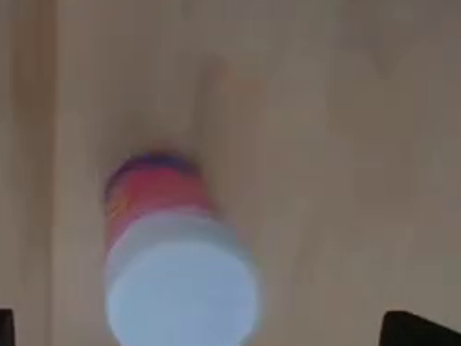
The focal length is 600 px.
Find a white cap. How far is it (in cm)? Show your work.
Position in the image: (182, 286)
Edge pixels: (107, 291), (258, 291)
Apparent size = 258 − 107 = 151 px
Actual size ≈ 3.7 cm
Distance = focal length × actual size ÷ apparent size = 600 × 3.7 ÷ 151 = 14.7 cm
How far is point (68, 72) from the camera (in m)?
0.20
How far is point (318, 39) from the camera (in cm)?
20.0
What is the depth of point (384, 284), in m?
0.24
